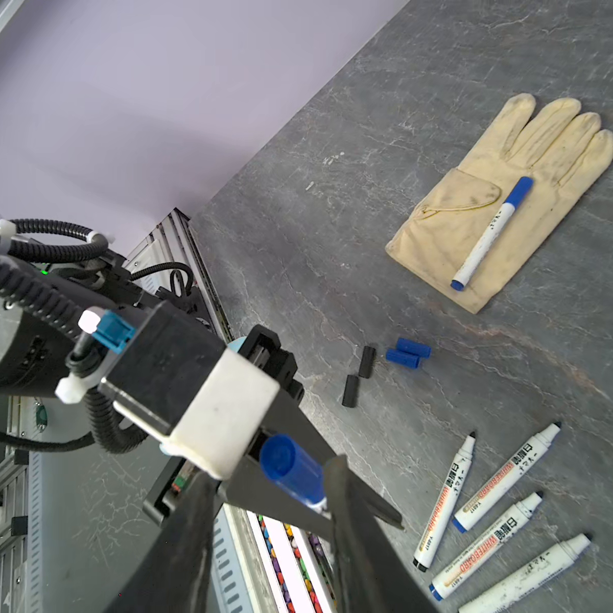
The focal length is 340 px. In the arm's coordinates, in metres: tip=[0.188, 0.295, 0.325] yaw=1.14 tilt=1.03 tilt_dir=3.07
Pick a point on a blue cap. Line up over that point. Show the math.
Blue cap: pixel (291, 473)
Spot straight below the gripper: (430, 482)
Offset right in the picture ≈ -0.008 m
Offset up in the picture ≈ 0.004 m
Picture right, in the arm's axes = (cos(yaw), sin(yaw)) = (cos(1.14), sin(1.14)) = (0.418, 0.909)
Picture up, in the arm's axes = (-sin(yaw), cos(yaw)) = (-0.909, 0.418)
Move = offset right × picture right + offset up × picture up = -0.008 × (0.418, 0.909) + 0.004 × (-0.909, 0.418) = (-0.007, -0.006) m
New position = tip + move = (0.188, 0.295) + (-0.007, -0.006) = (0.181, 0.289) m
Distance to move = √((-0.007)² + (-0.006)²) = 0.009 m
Lined up before the move (within 0.02 m)? 0.009 < 0.02, so yes
